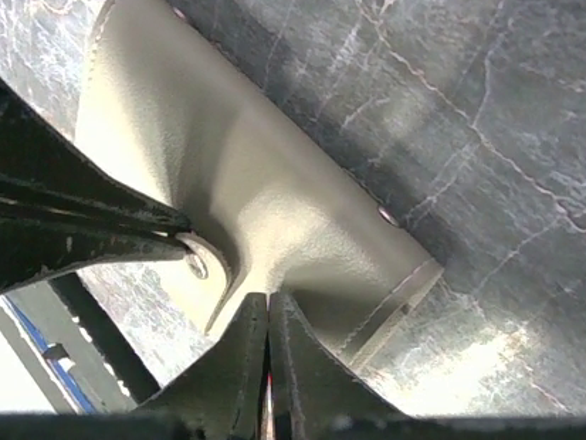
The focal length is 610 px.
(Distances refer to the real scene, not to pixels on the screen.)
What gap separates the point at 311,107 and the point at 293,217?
0.026 meters

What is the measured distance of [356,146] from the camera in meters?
0.137

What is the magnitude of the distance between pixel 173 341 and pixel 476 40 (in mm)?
169

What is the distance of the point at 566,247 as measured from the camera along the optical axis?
0.112 m

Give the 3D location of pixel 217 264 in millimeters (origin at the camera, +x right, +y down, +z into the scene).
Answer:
(-19, 12, 157)

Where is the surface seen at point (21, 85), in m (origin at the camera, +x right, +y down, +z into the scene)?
(-0.107, -0.053, 0.240)

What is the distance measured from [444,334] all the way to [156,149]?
86mm

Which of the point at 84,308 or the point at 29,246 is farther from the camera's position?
the point at 84,308

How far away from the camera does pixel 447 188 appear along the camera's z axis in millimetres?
124

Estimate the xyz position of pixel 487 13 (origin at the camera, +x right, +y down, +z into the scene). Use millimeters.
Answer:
(33, -35, 106)

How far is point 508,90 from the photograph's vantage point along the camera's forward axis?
108mm

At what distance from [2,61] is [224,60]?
0.469 ft

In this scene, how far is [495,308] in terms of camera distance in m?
0.128

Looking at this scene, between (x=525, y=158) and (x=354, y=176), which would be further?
(x=354, y=176)

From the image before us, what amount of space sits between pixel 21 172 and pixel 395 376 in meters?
0.103

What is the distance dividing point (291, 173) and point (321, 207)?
0.011 metres

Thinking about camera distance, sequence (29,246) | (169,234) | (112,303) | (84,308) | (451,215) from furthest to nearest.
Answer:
(84,308) > (112,303) > (169,234) > (451,215) > (29,246)

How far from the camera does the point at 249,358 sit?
0.098 m

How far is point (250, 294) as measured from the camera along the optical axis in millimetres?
140

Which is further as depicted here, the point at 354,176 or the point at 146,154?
the point at 146,154

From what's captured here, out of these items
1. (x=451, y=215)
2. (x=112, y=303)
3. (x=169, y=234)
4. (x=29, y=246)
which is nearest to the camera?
(x=29, y=246)

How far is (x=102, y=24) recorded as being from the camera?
157mm

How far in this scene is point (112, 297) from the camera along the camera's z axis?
26.0 cm
